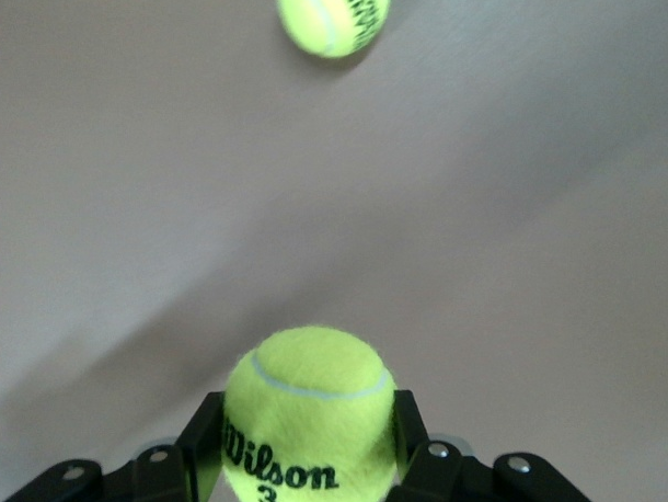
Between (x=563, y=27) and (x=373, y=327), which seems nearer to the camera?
(x=563, y=27)

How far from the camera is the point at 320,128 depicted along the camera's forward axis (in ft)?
1.03

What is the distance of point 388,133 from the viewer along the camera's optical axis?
0.31 meters

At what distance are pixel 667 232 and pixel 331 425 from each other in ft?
1.03

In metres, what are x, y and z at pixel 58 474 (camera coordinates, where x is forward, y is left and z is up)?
(0.102, 0.067, -0.054)

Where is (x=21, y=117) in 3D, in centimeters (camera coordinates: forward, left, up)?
(33.5, 24.7, 10.5)

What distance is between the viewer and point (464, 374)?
1.162 feet

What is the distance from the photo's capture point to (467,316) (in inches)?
13.42

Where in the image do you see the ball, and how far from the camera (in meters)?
[311,418], 0.123 meters

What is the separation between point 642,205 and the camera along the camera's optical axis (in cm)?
30.5

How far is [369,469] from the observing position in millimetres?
125

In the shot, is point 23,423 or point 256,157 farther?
point 23,423

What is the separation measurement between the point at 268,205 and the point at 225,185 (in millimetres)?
38

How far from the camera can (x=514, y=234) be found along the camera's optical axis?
1.048 feet

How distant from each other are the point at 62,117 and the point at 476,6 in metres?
0.32

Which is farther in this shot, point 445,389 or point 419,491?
point 445,389

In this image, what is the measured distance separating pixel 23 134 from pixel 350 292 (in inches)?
11.47

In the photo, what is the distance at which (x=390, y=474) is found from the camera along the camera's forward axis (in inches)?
5.22
